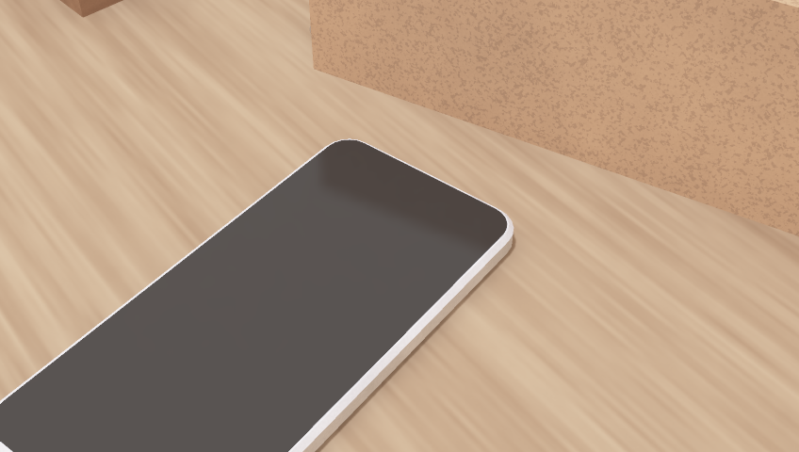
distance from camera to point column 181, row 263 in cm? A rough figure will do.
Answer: 30
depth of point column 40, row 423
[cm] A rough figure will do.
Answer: 26
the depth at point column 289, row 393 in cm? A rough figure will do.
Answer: 26
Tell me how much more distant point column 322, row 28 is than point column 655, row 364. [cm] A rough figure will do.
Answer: 8
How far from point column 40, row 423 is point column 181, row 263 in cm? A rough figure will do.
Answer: 6
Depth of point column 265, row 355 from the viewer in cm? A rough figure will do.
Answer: 27
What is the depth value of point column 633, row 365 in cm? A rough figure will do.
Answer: 28
